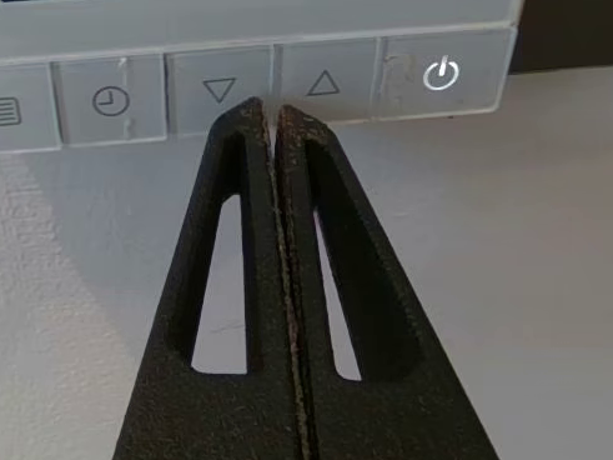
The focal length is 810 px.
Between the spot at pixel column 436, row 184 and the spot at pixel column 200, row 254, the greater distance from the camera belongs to the spot at pixel column 436, row 184.
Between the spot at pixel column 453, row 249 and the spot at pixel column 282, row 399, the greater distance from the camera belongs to the spot at pixel column 453, row 249.
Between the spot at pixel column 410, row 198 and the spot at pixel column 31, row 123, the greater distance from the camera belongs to the spot at pixel column 410, row 198.
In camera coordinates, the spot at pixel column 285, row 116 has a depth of 116 millimeters.
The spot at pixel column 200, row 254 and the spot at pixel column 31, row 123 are 35 millimeters apart.
